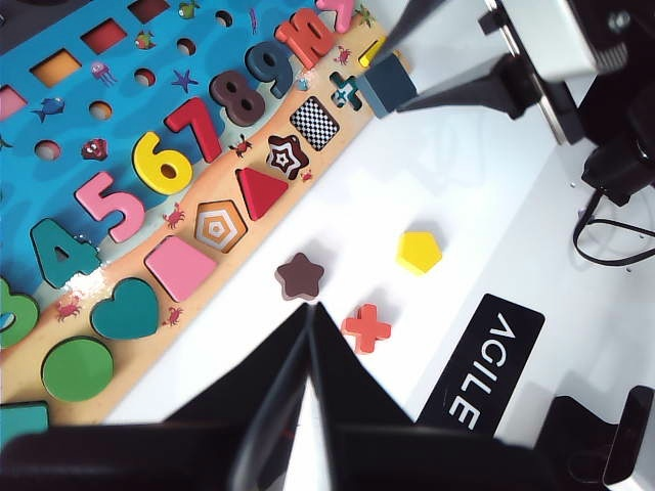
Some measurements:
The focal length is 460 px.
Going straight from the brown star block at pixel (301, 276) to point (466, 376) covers 7.1 inches.
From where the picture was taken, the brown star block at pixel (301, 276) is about 13.1 inches away.
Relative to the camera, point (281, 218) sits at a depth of 13.7 inches.
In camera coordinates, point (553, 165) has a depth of 20.3 inches.
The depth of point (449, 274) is 15.3 inches.
